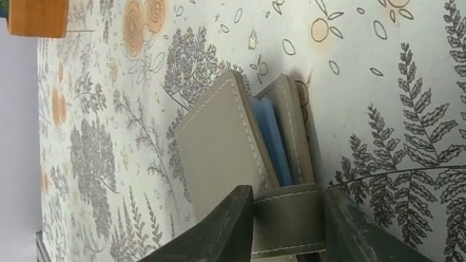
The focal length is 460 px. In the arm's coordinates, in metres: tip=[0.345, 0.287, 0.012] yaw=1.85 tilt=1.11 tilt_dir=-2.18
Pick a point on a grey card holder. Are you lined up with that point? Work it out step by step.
Grey card holder: at (224, 155)
Spot straight below the gripper: (289, 196)
Error right in the picture ≈ -0.034 m
Error up in the picture ≈ 0.010 m
Picture right, in the arm's axes = (cos(yaw), sin(yaw)) = (cos(1.85), sin(1.85)) = (-0.276, 0.961)
Picture up, in the arm's axes = (-sin(yaw), cos(yaw)) = (-0.961, -0.276)
Move = error right · picture right + error up · picture up = -0.034 · (-0.276, 0.961) + 0.010 · (-0.961, -0.276) = (0.000, -0.035) m
Goal = tip + move = (0.345, 0.287) + (0.000, -0.035) = (0.345, 0.252) m
Distance to move = √(0.000² + (-0.035)²) = 0.035 m
Lined up (within 0.02 m)? 0.035 ≥ 0.02, so no
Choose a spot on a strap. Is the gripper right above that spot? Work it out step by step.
Strap: at (289, 227)
Spot straight below the gripper: (289, 196)
Error right in the picture ≈ 0.005 m
Error up in the picture ≈ -0.009 m
Picture right, in the arm's axes = (cos(yaw), sin(yaw)) = (cos(1.85), sin(1.85)) = (-0.276, 0.961)
Picture up, in the arm's axes = (-sin(yaw), cos(yaw)) = (-0.961, -0.276)
Move = error right · picture right + error up · picture up = 0.005 · (-0.276, 0.961) + (-0.009) · (-0.961, -0.276) = (0.007, 0.007) m
Goal = tip + move = (0.345, 0.287) + (0.007, 0.007) = (0.352, 0.294) m
Distance to move = √(0.007² + 0.007²) = 0.010 m
Lined up (within 0.02 m)? 0.010 < 0.02, so yes
